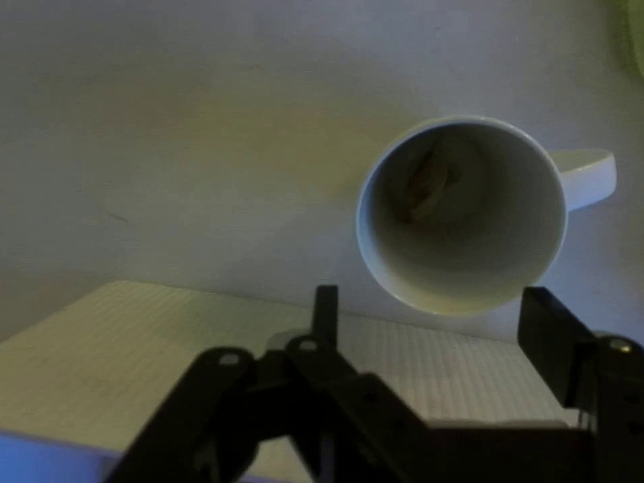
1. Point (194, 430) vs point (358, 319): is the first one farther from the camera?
no
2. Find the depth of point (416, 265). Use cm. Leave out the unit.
22.9
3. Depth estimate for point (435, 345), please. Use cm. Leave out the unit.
29.4
